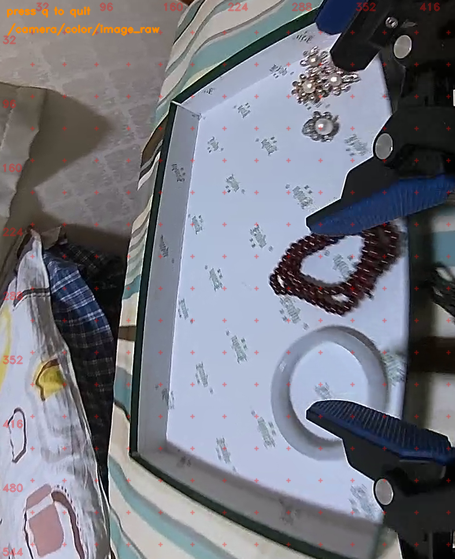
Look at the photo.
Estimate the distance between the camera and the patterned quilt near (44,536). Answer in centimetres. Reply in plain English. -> Looks like 44.9 cm.
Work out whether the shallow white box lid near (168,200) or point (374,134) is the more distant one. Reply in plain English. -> My answer is the shallow white box lid near (168,200).
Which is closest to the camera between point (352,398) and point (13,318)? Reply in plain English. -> Point (352,398), I think.
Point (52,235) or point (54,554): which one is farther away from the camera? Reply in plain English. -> Point (52,235) is further away.
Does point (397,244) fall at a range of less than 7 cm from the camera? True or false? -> False
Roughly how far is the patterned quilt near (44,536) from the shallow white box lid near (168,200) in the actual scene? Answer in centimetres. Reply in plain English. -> They're about 60.2 cm apart.
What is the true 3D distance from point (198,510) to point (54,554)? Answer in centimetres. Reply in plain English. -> It's about 43.1 cm.
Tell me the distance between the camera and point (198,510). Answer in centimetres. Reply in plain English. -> Depth: 23.4 cm.
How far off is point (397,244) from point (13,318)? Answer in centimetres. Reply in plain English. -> Straight line: 83.6 cm.
